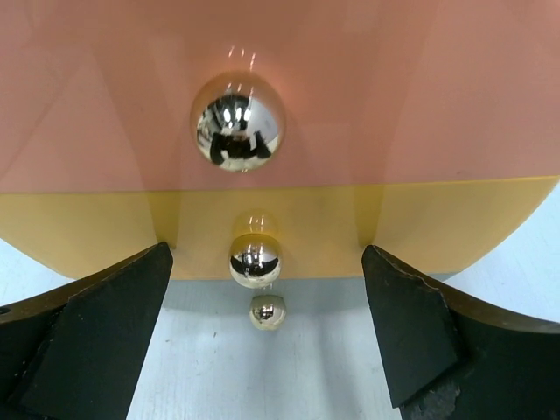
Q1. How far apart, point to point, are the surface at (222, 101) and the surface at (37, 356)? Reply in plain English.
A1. 6.8 centimetres

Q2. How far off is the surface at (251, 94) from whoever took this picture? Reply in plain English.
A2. I'd say 8.4 centimetres.

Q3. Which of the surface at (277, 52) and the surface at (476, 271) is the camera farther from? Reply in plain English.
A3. It's the surface at (476, 271).

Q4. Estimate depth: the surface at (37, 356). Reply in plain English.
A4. The depth is 6.9 centimetres.

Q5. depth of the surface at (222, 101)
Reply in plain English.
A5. The surface at (222, 101) sits about 8.3 centimetres away.

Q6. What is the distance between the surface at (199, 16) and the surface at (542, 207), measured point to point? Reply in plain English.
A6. It comes to 34.5 centimetres.

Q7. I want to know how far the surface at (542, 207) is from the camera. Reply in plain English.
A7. I'd estimate 30.5 centimetres.

